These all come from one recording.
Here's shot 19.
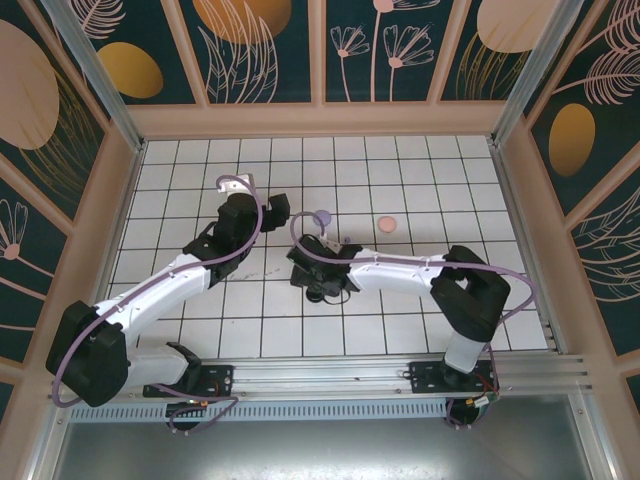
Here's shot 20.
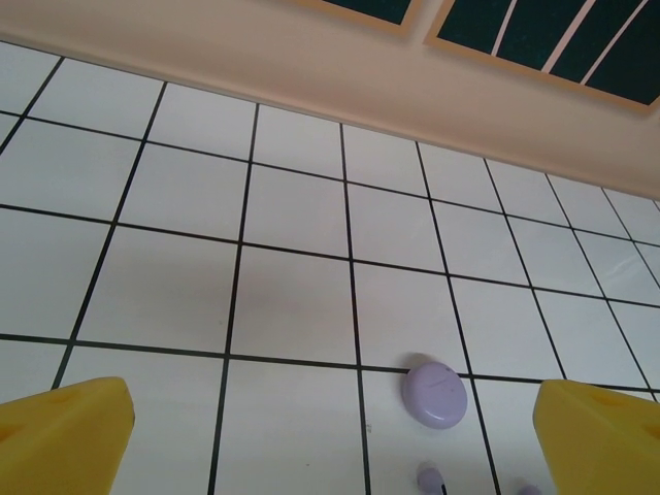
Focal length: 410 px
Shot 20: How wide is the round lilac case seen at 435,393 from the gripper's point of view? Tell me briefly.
To fit around the round lilac case seen at 435,393, the fingers should spread 0.048 m.
